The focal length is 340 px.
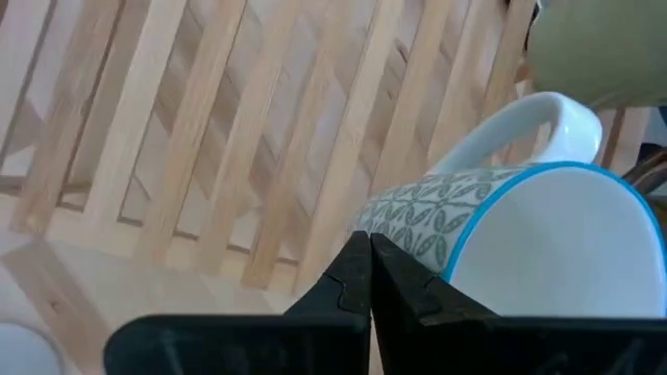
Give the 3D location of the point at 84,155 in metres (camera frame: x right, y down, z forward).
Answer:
(-0.123, -0.017, 0.166)

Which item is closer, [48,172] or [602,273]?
[602,273]

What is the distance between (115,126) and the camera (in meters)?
0.168

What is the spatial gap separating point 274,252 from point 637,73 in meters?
0.195

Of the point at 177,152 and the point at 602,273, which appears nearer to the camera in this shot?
the point at 602,273

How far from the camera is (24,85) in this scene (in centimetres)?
15.8

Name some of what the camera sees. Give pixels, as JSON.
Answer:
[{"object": "blue-rimmed patterned mug", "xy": [521, 240]}]

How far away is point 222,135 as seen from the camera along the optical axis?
17.5 centimetres

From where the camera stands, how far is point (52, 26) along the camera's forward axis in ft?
0.529

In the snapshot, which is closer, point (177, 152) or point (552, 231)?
point (552, 231)

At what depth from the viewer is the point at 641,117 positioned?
219 millimetres

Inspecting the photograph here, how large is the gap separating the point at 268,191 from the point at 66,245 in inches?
4.06

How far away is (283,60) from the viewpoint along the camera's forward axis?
0.180 meters

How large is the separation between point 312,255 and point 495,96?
0.461 ft

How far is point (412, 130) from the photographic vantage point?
186mm

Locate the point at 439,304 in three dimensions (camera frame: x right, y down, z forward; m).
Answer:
(0.019, 0.021, 0.062)

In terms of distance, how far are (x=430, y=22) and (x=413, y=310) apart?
17.6 cm

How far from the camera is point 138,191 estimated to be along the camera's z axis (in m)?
0.170
